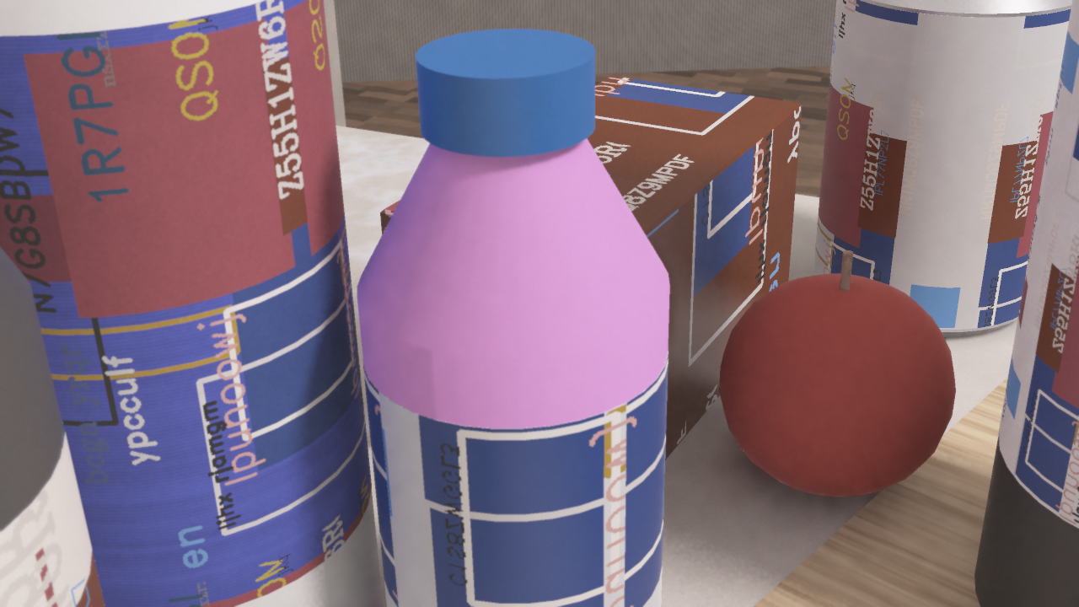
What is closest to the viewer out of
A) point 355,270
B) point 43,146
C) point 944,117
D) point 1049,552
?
point 43,146

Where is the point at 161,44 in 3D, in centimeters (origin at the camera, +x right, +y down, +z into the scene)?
(-5.7, -3.9, 18.9)

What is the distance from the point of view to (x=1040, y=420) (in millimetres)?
255

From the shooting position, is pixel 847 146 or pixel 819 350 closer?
pixel 819 350

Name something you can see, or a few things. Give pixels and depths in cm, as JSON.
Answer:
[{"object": "bottle", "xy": [515, 346], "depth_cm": 20.4}]

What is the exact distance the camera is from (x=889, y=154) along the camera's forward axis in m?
0.382

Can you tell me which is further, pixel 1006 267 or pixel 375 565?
pixel 1006 267

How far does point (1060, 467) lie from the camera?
0.825 feet

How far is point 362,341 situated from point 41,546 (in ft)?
0.279

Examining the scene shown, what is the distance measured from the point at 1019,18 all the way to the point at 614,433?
211 mm

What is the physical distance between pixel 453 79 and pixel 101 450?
3.47 inches

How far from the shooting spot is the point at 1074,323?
24.0cm

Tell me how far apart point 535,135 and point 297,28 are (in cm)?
4.4

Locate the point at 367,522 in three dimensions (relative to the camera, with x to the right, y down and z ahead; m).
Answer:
(-0.036, 0.046, 0.264)

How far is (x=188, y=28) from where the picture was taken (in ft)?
0.624

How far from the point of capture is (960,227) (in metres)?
0.384

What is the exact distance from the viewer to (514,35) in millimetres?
219

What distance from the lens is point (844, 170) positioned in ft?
1.310
